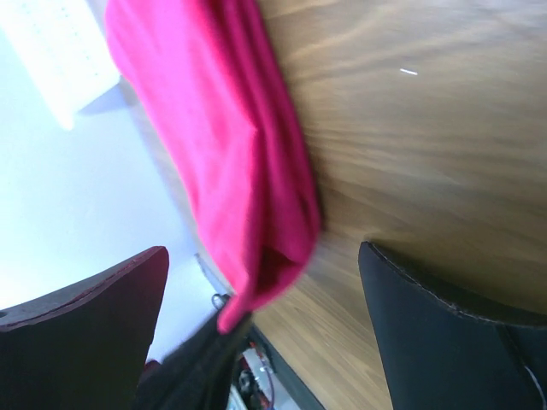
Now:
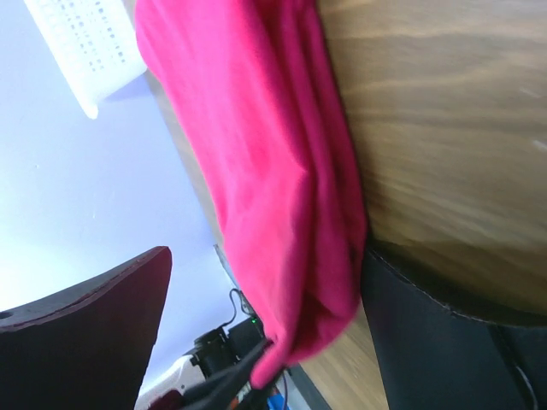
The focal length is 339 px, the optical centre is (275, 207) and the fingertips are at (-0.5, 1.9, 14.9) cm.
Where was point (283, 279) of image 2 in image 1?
[245, 230]
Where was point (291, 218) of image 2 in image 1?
[247, 172]
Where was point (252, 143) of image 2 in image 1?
[212, 117]
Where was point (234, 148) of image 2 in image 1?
[199, 128]
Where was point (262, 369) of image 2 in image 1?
[228, 315]
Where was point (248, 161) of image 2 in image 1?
[211, 136]
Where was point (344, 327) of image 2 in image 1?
[299, 271]
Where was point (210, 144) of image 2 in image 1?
[180, 133]
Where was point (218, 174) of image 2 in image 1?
[189, 161]
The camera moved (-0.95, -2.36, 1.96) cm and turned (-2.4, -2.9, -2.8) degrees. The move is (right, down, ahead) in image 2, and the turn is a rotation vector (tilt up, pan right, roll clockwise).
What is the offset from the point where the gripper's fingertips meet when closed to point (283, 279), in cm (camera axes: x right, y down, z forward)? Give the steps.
Match in image 1: (245, 230)
Lens distortion: small
Corrected for the turn = (245, 230) rotated by (2.4, 2.9, 2.8) degrees = (262, 215)
Shift in y = 215 − 279 = -64 px
Pixels from centre = 215 − 207 = 8 px
Depth = (focal length × move down − pixels from centre × move ahead) / shift = (339 × (-2.36) − 8 × 1.96) / (-64) = (-800.04 − 15.68) / (-64) = -815.72 / (-64) = 12.7 cm
Right of the camera = (x − centre x) × depth / focal length = (283 − 275) × 12.7 / 339 = 0.3 cm
Down from the camera = (y − centre y) × depth / focal length = (279 − 207) × 12.7 / 339 = 2.7 cm
From the fingertips = (right, down, depth) − fingertips = (0.3, 2.7, 12.7) − (-0.5, 1.9, 14.9) = (0.8, 0.8, -2.2) cm
Between the fingers? maybe
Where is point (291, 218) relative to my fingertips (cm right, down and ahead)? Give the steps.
Match in image 1: (247, 172)
Lens distortion: small
Corrected for the turn = (247, 172) rotated by (2.4, 2.9, 2.8) degrees = (266, 157)
Shift in y = 157 − 218 = -61 px
Pixels from centre = 157 − 207 = -50 px
Depth = (focal length × move down − pixels from centre × move ahead) / shift = (339 × (-2.36) − (-50) × 1.96) / (-61) = (-800.04 − (-98)) / (-61) = -702.04 / (-61) = 11.5 cm
Right of the camera = (x − centre x) × depth / focal length = (291 − 275) × 11.5 / 339 = 0.5 cm
Down from the camera = (y − centre y) × depth / focal length = (218 − 207) × 11.5 / 339 = 0.4 cm
From the fingertips = (right, down, depth) − fingertips = (0.5, 0.4, 11.5) − (-0.5, 1.9, 14.9) = (1.0, -1.5, -3.4) cm
Between the fingers? no
